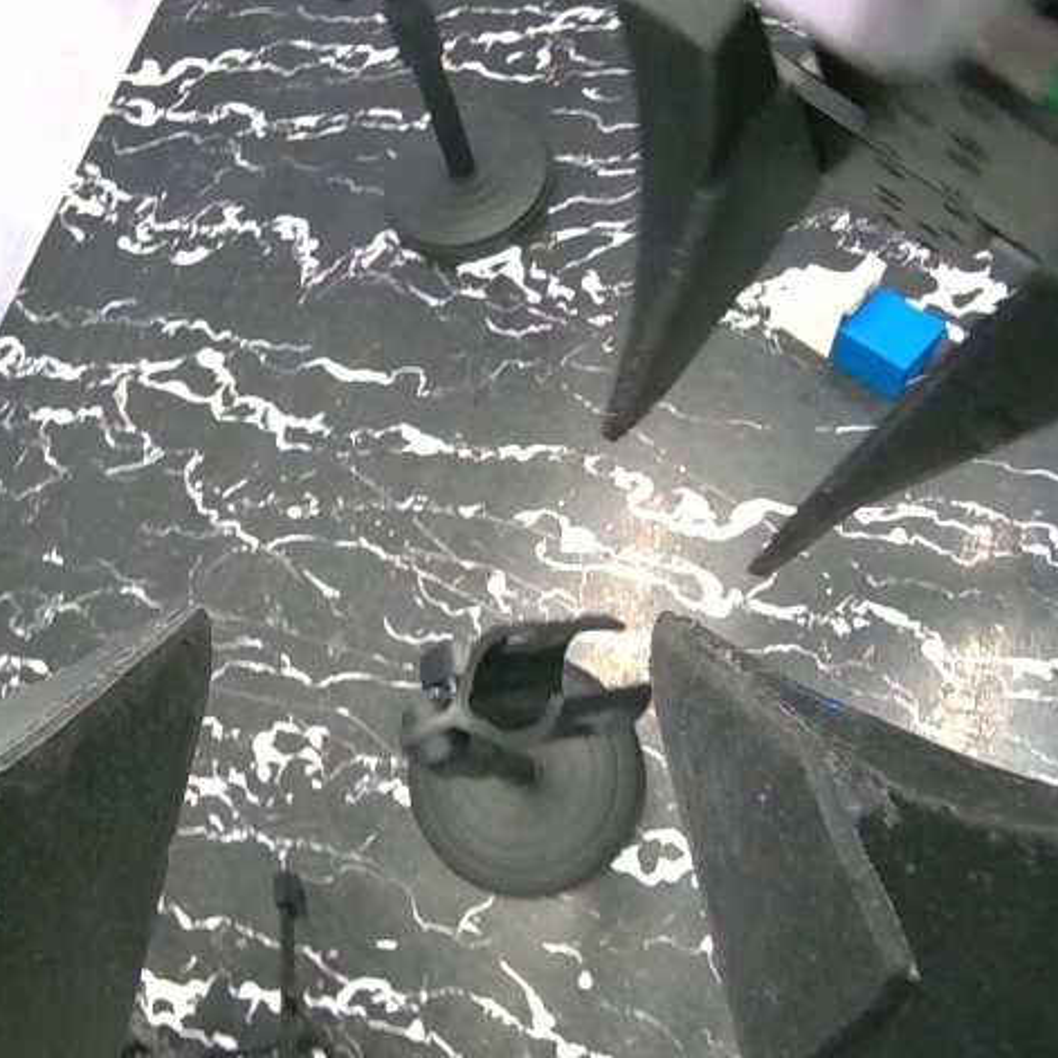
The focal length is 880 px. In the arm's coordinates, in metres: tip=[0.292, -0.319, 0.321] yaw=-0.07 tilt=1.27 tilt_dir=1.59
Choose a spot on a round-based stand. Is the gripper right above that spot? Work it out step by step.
Round-based stand: pixel (537, 838)
Going straight down, the gripper lands at: (527, 731)
Gap right in the picture ≈ -0.027 m
Gap up in the picture ≈ -0.019 m
Picture right, in the arm's axes = (cos(yaw), sin(yaw)) = (cos(-0.07), sin(-0.07)) = (0.998, -0.070)
Picture up, in the arm's axes = (-sin(yaw), cos(yaw)) = (0.070, 0.998)
Move = gap right * picture right + gap up * picture up = -0.027 * (0.998, -0.070) + (-0.019) * (0.070, 0.998) = (-0.028, -0.017) m
Goal = tip + move = (0.292, -0.319) + (-0.028, -0.017) = (0.264, -0.336) m
Length of the move = sqrt((-0.028)^2 + (-0.017)^2) = 0.033 m
Lined up (within 0.02 m)? 0.033 >= 0.02, so no
